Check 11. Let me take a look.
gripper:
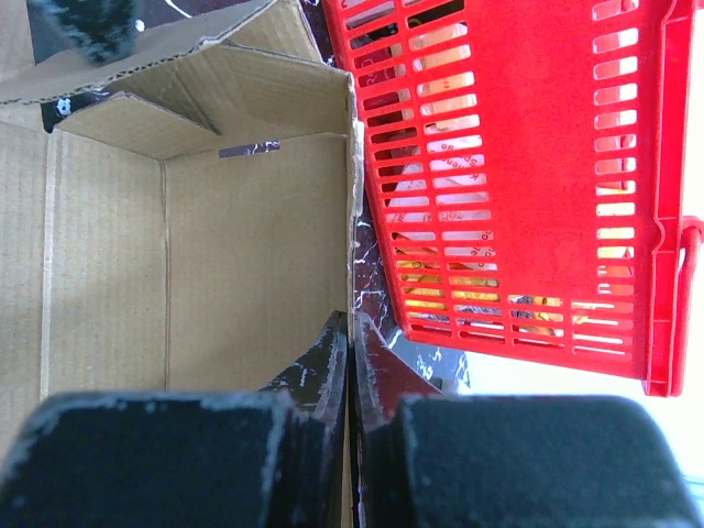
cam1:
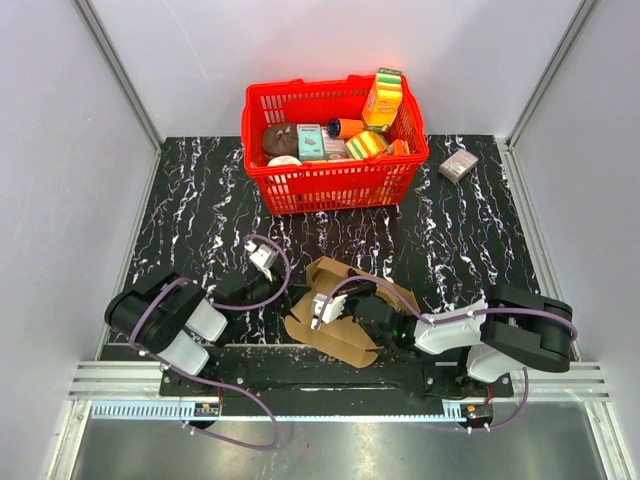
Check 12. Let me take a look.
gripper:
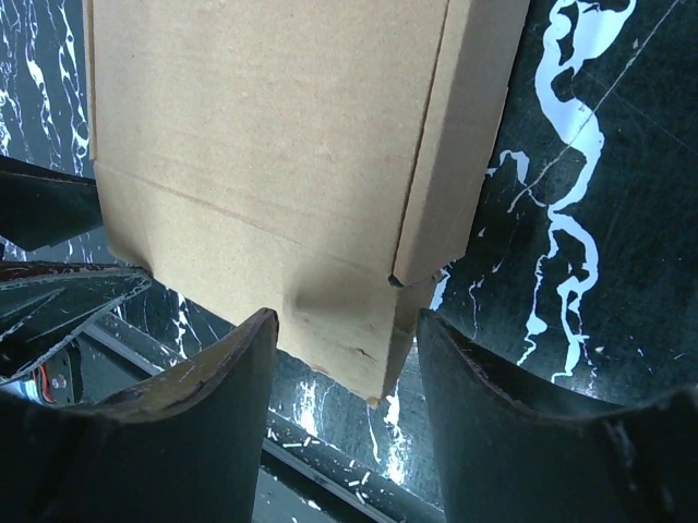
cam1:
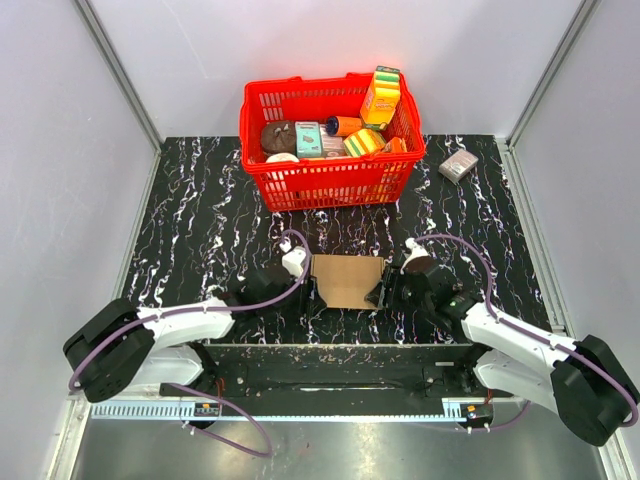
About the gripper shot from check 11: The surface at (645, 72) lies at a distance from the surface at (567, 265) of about 140 millimetres.
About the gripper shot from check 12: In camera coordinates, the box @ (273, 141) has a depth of 142 millimetres.
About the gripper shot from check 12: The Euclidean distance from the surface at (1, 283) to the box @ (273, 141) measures 130 millimetres.
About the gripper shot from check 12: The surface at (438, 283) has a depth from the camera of 174 millimetres.
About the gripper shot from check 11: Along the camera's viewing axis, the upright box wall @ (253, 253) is 184 millimetres out.
